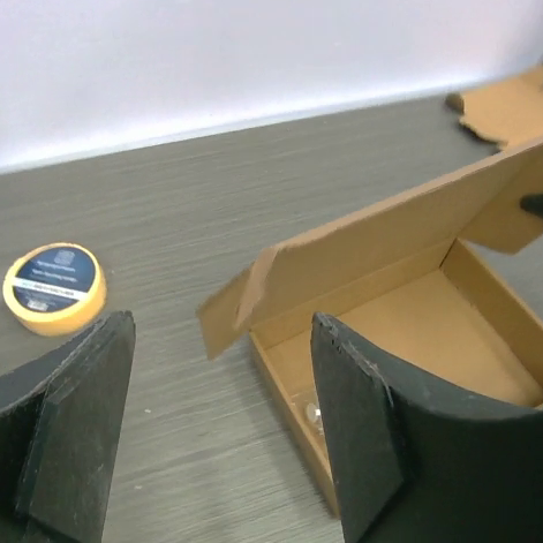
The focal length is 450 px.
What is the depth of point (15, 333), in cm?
51.4
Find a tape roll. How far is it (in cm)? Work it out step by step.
Location: (54, 286)
Edge pixels: (12, 311), (99, 267)
Size in pixels = sqrt((99 - 12)^2 + (311 - 267)^2) = 97 px
Real size ≈ 10.4 cm
Distance = focal length * real size / size in pixels = 450 * 10.4 / 97 = 48.2 cm
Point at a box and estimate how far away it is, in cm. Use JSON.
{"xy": [396, 269], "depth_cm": 49.4}
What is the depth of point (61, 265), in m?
0.518
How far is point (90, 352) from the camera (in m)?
0.108
